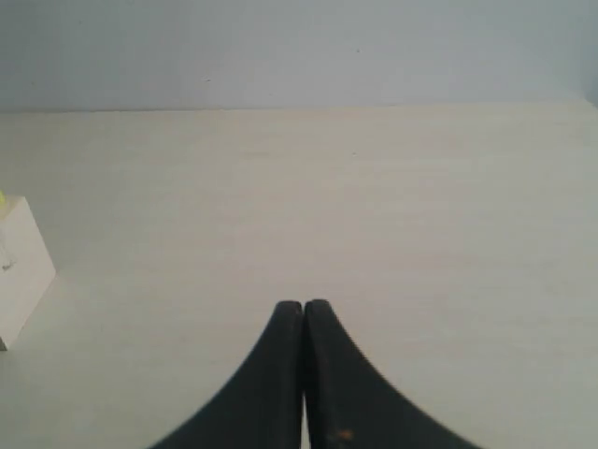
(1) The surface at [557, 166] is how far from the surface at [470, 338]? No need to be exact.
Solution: Roughly 29 centimeters
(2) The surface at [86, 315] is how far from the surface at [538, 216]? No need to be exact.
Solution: Roughly 41 centimeters
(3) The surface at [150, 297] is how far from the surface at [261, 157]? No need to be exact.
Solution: Roughly 24 centimeters
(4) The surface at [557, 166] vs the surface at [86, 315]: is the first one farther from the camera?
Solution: Yes
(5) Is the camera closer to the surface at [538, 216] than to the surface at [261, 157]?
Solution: Yes
